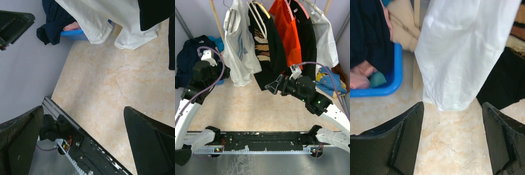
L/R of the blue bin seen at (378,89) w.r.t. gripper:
left
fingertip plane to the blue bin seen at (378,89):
11 cm
